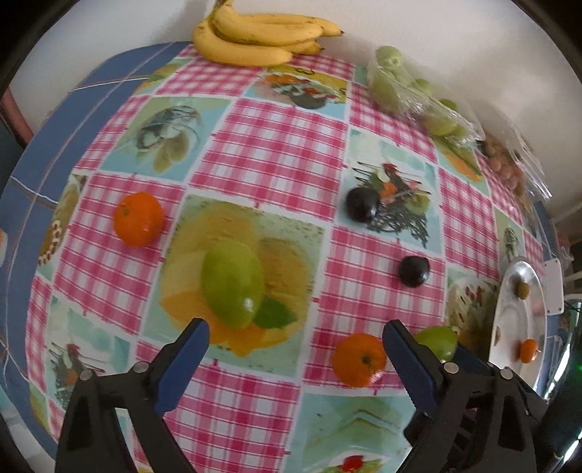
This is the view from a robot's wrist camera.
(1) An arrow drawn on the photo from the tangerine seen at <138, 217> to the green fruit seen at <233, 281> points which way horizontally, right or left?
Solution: right
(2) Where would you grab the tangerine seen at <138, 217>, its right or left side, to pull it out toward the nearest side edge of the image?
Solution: left
